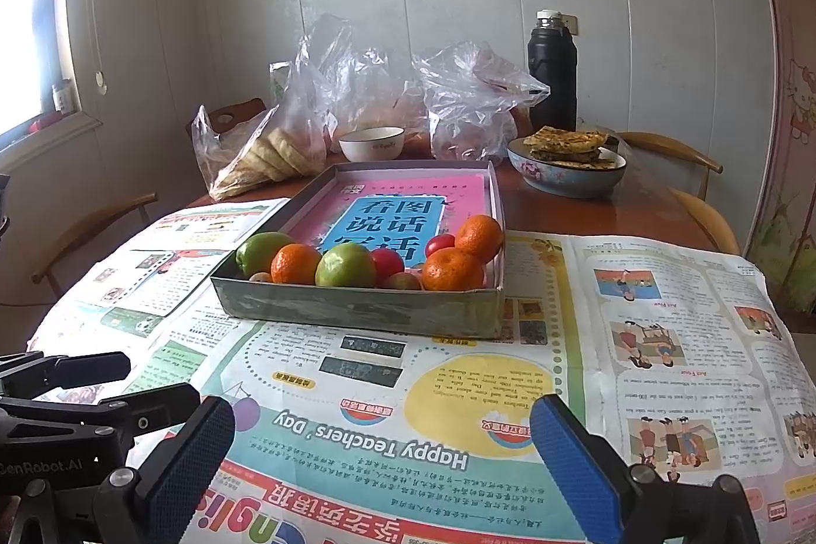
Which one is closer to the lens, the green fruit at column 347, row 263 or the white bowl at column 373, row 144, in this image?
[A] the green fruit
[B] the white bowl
[A]
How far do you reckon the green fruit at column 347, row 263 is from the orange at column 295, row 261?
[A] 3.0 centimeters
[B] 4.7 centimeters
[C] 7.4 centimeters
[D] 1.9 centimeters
[B]
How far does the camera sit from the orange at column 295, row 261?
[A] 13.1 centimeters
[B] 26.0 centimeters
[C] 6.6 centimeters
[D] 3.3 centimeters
[B]
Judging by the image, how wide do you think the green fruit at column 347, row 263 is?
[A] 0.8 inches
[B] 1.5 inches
[B]
